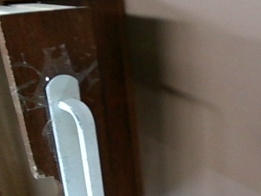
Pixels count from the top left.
Question: How far back from the lens is pixel column 115, row 78?
Answer: About 46.9 cm

Question: Tell me if the white loop handle at column 78, row 180 is farther away than pixel column 116, row 38. Yes or no?
Answer: No

Question: What is the depth value of pixel column 56, row 166?
Answer: About 32.9 cm

Question: Which is farther away in this picture, pixel column 188, row 19 or pixel column 93, row 160?
Answer: Pixel column 188, row 19

Question: So how far away from us is pixel column 219, row 119 in this picture?
Answer: About 37.5 cm

Question: Depth to pixel column 96, row 104, please.
Answer: About 34.6 cm

